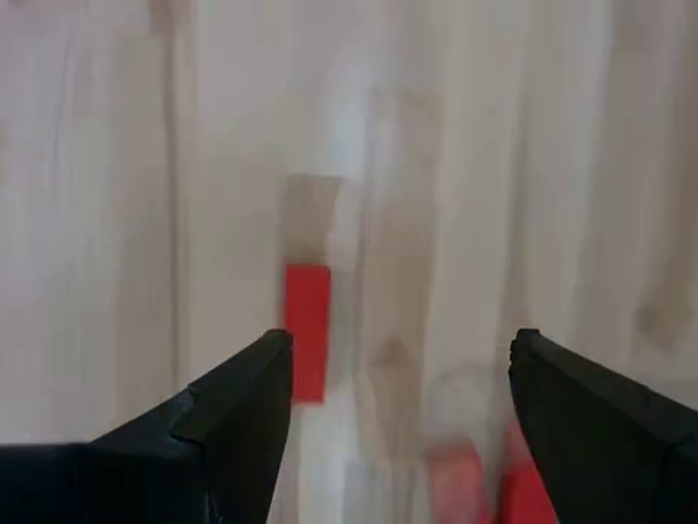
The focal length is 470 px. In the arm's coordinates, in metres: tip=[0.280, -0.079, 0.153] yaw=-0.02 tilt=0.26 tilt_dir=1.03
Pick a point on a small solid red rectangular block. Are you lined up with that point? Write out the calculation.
Small solid red rectangular block: at (306, 277)
Spot straight below the gripper: (342, 267)
Error right in the image ≈ -0.021 m
Error up in the image ≈ -0.003 m
Image right, in the arm's axes = (cos(yaw), sin(yaw)) = (cos(-0.02), sin(-0.02)) = (1.000, -0.020)
Image up, in the arm's axes = (-sin(yaw), cos(yaw)) = (0.020, 1.000)
Move = error right * image right + error up * image up = -0.021 * (1.000, -0.020) + (-0.003) * (0.020, 1.000) = (-0.021, -0.003) m
Goal = tip + move = (0.280, -0.079) + (-0.021, -0.003) = (0.259, -0.082) m
Length of the move = sqrt((-0.021)^2 + (-0.003)^2) = 0.021 m
Lined up (within 0.02 m)? 0.021 >= 0.02, so no
